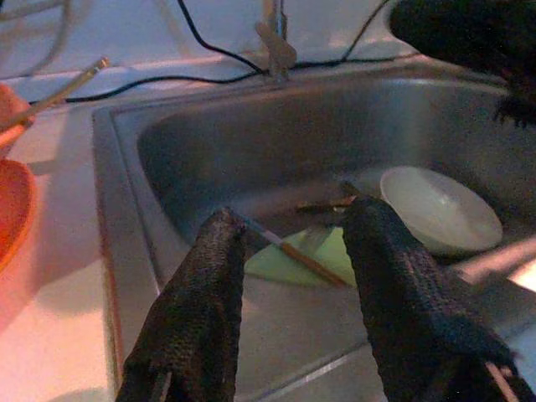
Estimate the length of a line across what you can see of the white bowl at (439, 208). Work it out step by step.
Actual size ≈ 16.6 cm
Endpoints: (398, 167), (481, 250)
Apparent size = √((481 − 398)² + (250 − 167)²) = 117 px
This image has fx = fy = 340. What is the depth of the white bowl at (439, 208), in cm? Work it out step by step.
Distance from the camera = focal length × actual size ÷ apparent size = 340 × 16.6 ÷ 117 = 48.2 cm
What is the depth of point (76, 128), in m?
0.36
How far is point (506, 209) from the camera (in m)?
0.47
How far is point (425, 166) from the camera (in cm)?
55.2
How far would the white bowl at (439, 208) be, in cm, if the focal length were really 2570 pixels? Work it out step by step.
Distance from the camera = focal length × actual size ÷ apparent size = 2570 × 16.6 ÷ 117 = 364.6 cm
